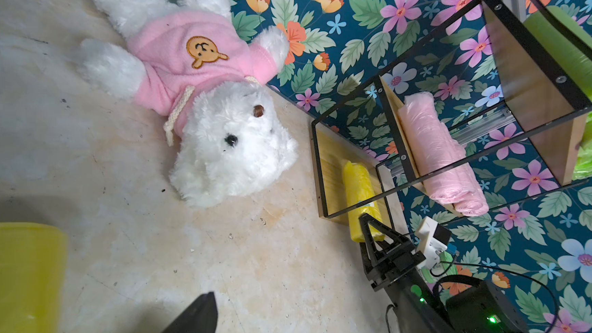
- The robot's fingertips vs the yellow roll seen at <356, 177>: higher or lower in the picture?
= lower
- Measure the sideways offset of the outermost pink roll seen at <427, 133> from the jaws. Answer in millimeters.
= right 171
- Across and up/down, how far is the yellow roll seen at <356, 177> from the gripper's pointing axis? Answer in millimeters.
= right 85, down 118
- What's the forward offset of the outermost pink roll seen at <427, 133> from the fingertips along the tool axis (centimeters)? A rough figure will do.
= 27
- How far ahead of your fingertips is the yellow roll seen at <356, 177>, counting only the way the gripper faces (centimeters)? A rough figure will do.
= 33
